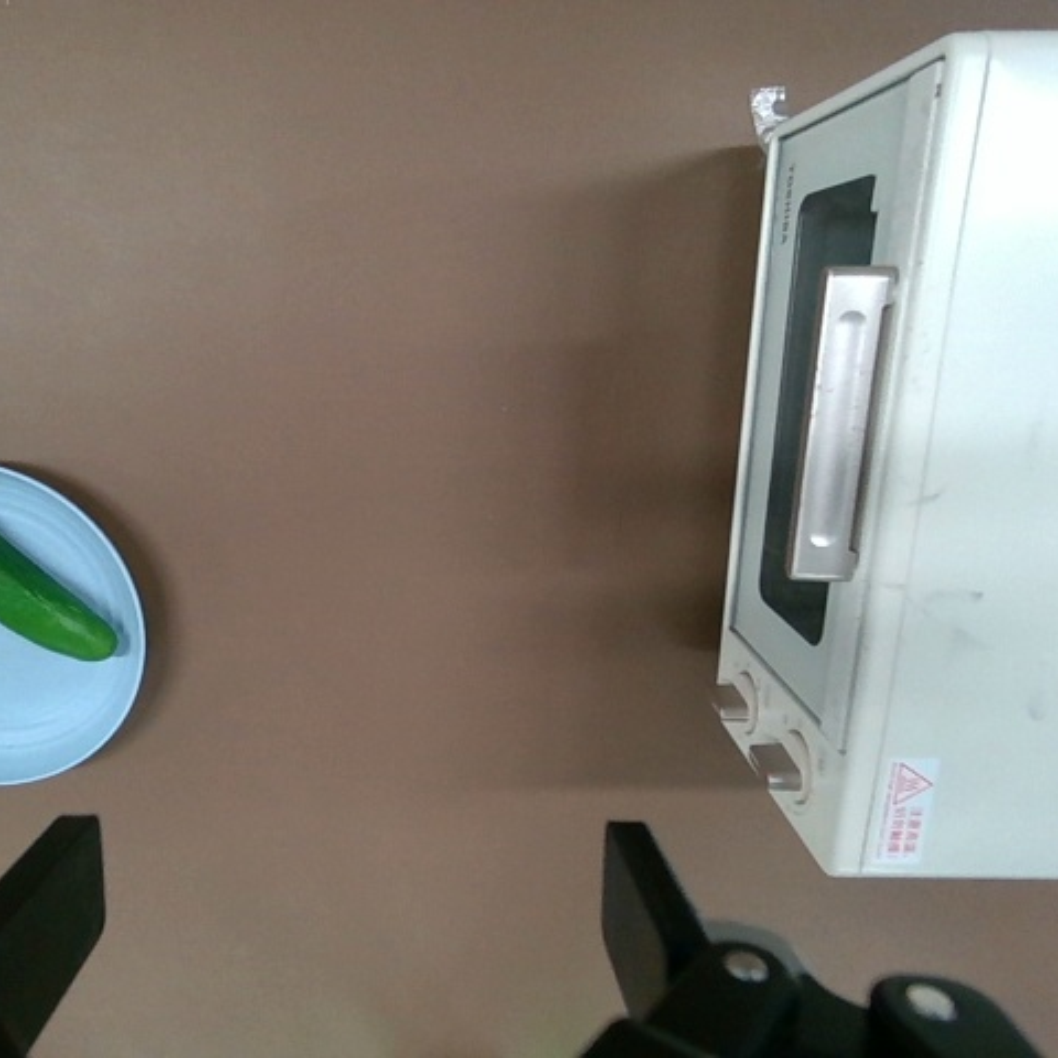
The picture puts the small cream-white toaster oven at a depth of 33.7 cm.
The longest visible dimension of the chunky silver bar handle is 13.3 cm.
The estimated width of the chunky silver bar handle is 2.7 cm.
